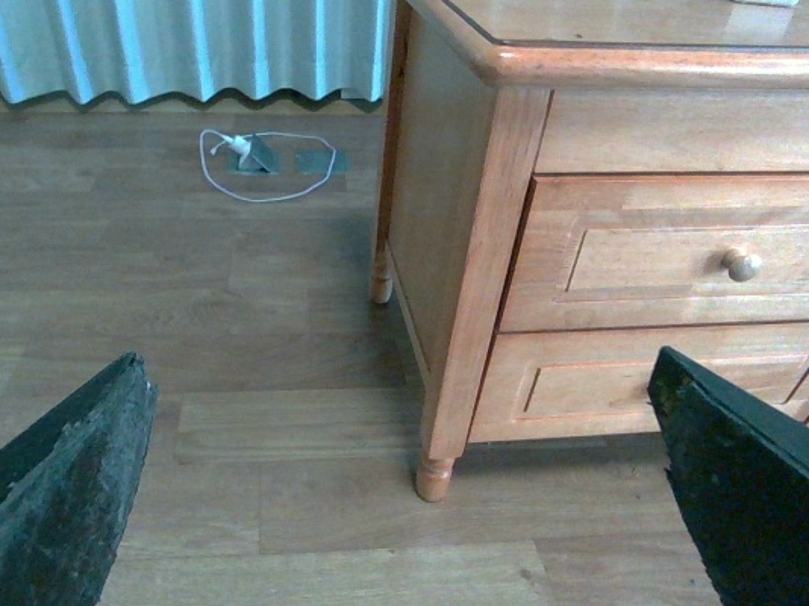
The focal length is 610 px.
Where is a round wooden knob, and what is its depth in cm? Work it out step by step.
Position in the image: (744, 264)
Opposite edges: (725, 257), (757, 274)
Apparent size = sqrt((757 - 725)^2 + (274 - 257)^2) = 36 px
True size ≈ 3.1 cm
Distance = focal length * true size / apparent size = 610 * 3.1 / 36 = 52.5 cm
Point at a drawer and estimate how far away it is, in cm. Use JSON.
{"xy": [618, 252], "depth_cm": 48.1}
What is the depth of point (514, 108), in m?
0.397
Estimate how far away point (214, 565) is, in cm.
61.3
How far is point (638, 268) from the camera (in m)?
0.494
